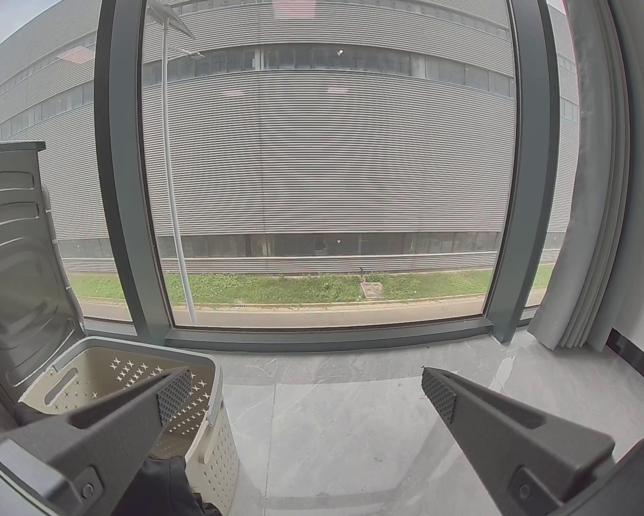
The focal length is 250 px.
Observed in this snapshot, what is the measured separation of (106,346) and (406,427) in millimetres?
805

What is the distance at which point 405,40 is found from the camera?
0.626 metres

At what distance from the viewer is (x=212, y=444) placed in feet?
1.013

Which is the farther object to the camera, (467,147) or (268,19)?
(467,147)

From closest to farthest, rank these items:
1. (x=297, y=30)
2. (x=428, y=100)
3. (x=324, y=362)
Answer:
1. (x=297, y=30)
2. (x=428, y=100)
3. (x=324, y=362)

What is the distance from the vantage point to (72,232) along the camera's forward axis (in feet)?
2.384

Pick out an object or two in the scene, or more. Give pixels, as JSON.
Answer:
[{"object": "curtain", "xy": [595, 193]}]

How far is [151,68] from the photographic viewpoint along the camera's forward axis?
56.6cm

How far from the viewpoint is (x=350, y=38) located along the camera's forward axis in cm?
61.2

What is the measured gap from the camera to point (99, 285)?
822 millimetres

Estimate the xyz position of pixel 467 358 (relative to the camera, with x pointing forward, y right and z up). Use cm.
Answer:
(87.8, 57.8, -39.9)

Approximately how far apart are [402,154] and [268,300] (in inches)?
27.98

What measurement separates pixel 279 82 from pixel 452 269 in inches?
36.91

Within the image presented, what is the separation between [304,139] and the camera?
0.726 meters

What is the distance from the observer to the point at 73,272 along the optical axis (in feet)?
2.586

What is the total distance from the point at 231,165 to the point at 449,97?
2.575 ft

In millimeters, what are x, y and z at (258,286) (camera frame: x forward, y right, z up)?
(901, -234, -109)
